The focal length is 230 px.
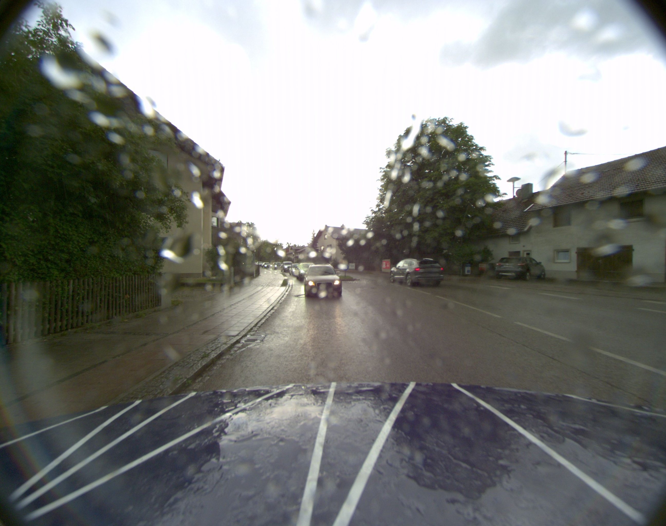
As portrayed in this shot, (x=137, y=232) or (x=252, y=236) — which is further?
(x=252, y=236)

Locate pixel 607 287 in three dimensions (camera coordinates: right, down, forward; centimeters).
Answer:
(1400, 113, 1197)

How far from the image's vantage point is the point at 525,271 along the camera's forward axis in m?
14.8

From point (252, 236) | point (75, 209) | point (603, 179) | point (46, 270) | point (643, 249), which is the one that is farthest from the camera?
point (252, 236)

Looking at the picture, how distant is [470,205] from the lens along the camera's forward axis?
20.4 meters

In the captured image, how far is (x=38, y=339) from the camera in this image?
4.14m

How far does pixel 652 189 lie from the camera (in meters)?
12.8

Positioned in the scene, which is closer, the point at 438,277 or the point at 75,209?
the point at 75,209

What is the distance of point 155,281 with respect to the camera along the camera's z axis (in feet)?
23.0

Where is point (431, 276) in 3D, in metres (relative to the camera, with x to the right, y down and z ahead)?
(4.89, 0.55, 11.77)

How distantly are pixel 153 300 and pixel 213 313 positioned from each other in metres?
1.67

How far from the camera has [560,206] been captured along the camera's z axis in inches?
645

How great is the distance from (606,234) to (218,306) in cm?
2272

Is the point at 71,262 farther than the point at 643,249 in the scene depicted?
No

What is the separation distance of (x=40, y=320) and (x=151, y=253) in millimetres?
3122

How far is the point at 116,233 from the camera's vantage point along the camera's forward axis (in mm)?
5689

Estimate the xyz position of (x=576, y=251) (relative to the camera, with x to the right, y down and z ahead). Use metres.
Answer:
(16.78, -1.01, 16.18)

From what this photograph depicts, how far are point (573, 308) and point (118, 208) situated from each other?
42.2 feet

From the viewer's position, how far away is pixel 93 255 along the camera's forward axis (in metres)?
5.08

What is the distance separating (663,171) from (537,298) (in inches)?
546

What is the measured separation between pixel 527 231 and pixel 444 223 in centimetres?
618

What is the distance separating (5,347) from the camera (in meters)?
3.69

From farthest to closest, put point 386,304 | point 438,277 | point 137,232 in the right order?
point 438,277, point 386,304, point 137,232
